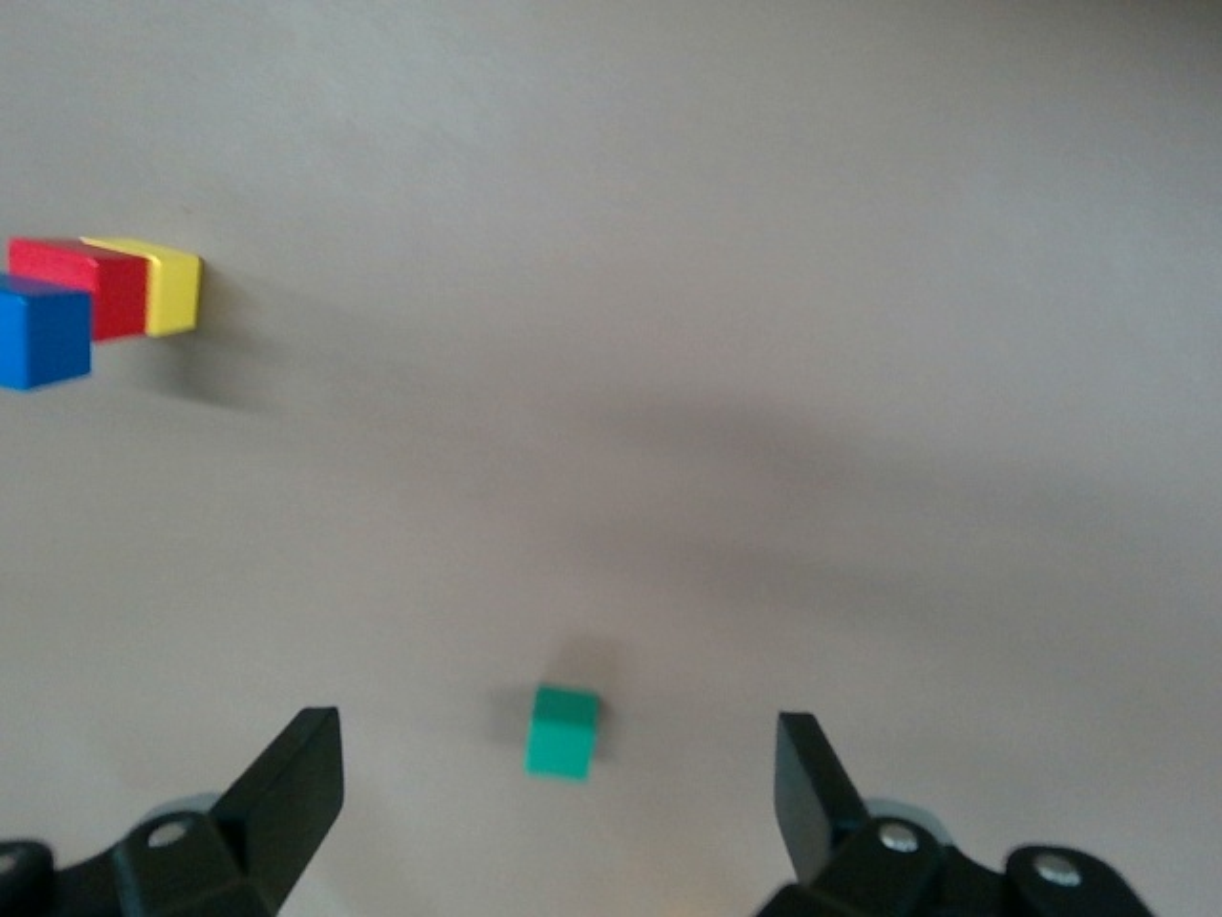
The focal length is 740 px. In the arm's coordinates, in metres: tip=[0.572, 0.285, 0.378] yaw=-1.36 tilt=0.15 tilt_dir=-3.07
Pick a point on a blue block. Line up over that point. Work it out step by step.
Blue block: pixel (42, 331)
Spot straight below the gripper: (605, 408)
Offset right in the image ≈ -0.290 m
Offset up in the image ≈ 0.071 m
Image right, in the arm's axes = (cos(yaw), sin(yaw)) = (cos(-1.36), sin(-1.36)) = (0.209, -0.978)
Image up, in the arm's axes = (-sin(yaw), cos(yaw)) = (0.978, 0.209)
Move = offset right × image right + offset up × image up = -0.290 × (0.209, -0.978) + 0.071 × (0.978, 0.209) = (0.009, 0.298) m
New position = tip + move = (0.572, 0.285) + (0.009, 0.298) = (0.581, 0.583) m
Distance to move = √(0.009² + 0.298²) = 0.298 m
Already lined up (within 0.02 m)? 0.298 ≥ 0.02, so no
